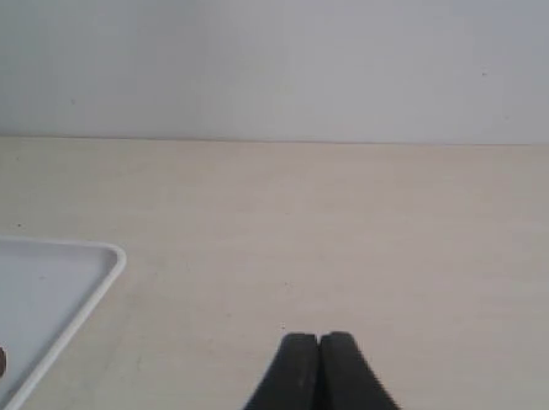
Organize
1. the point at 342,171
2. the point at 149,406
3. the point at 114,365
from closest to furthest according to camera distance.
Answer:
1. the point at 149,406
2. the point at 114,365
3. the point at 342,171

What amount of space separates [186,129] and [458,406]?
0.470 meters

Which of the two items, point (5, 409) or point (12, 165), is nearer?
point (5, 409)

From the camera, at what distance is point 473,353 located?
0.391m

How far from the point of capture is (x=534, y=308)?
1.397 ft

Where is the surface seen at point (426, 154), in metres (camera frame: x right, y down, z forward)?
(0.167, -0.056, 0.659)

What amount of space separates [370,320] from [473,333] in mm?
70

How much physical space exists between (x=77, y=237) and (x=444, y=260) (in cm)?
31.6

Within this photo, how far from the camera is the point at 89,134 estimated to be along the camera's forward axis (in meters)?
0.746

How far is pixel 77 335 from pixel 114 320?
0.026 meters

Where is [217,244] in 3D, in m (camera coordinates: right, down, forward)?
(-0.048, 0.034, 0.523)

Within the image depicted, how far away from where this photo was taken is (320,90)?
667mm

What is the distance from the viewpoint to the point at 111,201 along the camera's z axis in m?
0.601

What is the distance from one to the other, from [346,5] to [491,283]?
0.321 meters

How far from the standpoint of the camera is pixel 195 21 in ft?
2.140

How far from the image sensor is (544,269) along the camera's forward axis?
0.467 meters

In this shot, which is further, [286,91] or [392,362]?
[286,91]

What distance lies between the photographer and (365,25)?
0.621 meters

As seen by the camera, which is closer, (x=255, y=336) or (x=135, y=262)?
(x=255, y=336)

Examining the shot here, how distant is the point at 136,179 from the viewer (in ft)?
2.106

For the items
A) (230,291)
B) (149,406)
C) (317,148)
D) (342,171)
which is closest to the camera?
(149,406)

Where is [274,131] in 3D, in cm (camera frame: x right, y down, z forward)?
(0.0, -8.5, 70.2)

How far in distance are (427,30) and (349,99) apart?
0.109 metres
